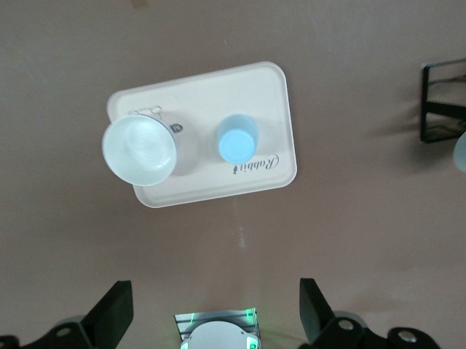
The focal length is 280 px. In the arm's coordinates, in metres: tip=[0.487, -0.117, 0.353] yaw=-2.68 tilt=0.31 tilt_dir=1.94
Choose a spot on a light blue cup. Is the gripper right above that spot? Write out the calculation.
Light blue cup: pixel (238, 131)
Going straight down, the gripper lands at: (233, 148)
Gap right in the image: about 0.008 m
Gap up in the image: about 0.026 m
Image right, in the arm's axes = (cos(yaw), sin(yaw)) = (cos(-2.68), sin(-2.68)) = (-0.895, -0.445)
Image up, in the arm's axes = (-sin(yaw), cos(yaw)) = (0.445, -0.895)
Move = gap right * image right + gap up * image up = 0.008 * (-0.895, -0.445) + 0.026 * (0.445, -0.895) = (0.004, -0.027) m
Target = tip + move = (0.487, -0.117) + (0.004, -0.027) = (0.491, -0.144) m
Distance to move = sqrt(0.004^2 + (-0.027)^2) = 0.027 m
Lined up (within 0.02 m)? 0.027 >= 0.02, so no
